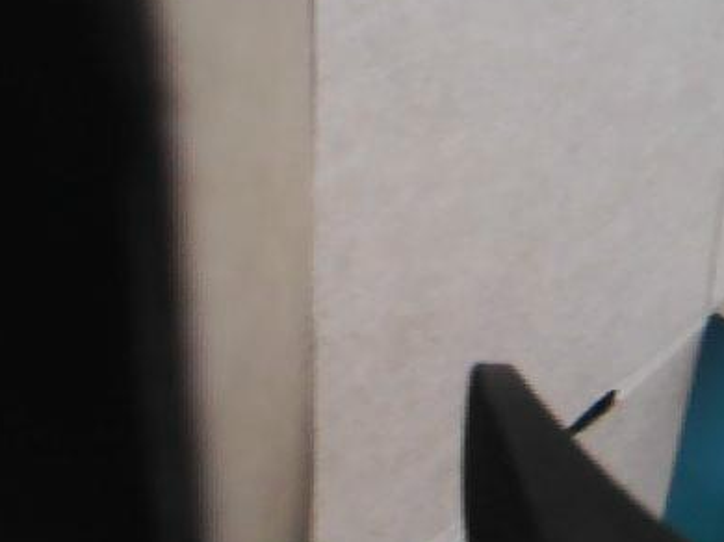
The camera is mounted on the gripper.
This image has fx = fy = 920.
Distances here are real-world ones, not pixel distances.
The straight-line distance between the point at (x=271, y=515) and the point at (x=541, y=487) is 3 cm.
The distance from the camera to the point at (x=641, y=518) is 8 cm.
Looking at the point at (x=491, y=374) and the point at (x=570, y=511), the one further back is the point at (x=491, y=374).
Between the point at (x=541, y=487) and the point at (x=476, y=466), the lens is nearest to the point at (x=541, y=487).
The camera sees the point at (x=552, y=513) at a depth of 8 cm.
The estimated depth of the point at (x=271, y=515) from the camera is 10 cm.
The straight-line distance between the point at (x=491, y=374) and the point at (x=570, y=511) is 3 cm.
